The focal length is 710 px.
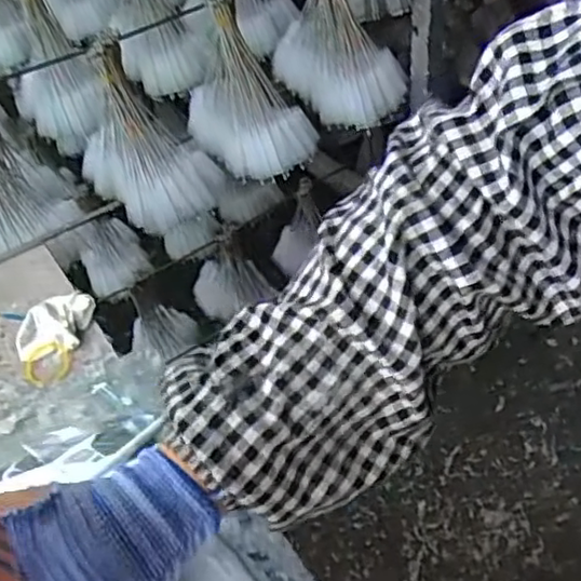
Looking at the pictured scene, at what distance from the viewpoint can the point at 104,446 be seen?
0.418 metres

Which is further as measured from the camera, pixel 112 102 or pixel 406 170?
pixel 112 102

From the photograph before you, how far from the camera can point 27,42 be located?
1003mm

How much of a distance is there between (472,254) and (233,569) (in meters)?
0.196

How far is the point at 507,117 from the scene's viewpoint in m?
0.301

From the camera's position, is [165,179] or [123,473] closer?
[123,473]

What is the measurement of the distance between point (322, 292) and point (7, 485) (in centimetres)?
22.3

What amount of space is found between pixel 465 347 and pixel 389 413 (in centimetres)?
5.2

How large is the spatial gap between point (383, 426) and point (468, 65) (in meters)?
1.225

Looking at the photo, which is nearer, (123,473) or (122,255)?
(123,473)

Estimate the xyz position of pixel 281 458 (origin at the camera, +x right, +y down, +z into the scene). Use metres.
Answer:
(-0.004, 0.075, 0.315)

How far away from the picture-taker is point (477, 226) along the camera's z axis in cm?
33.4

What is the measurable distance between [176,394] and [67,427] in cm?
14.0

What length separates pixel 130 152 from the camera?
2.476 ft

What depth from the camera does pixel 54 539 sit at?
0.888 feet

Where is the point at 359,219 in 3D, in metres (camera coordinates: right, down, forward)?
(0.033, -0.034, 0.347)

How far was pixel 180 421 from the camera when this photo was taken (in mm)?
310

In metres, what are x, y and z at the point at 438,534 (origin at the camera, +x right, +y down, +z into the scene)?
(0.224, 0.367, 1.063)

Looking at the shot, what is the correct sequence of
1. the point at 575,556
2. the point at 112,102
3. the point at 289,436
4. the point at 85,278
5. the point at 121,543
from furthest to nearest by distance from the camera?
1. the point at 85,278
2. the point at 575,556
3. the point at 112,102
4. the point at 289,436
5. the point at 121,543

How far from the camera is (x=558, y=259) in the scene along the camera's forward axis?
325 millimetres

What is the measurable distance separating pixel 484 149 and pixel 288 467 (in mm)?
167

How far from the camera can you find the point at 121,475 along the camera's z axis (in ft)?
0.988

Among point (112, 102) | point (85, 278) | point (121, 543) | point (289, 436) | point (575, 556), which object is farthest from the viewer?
point (85, 278)
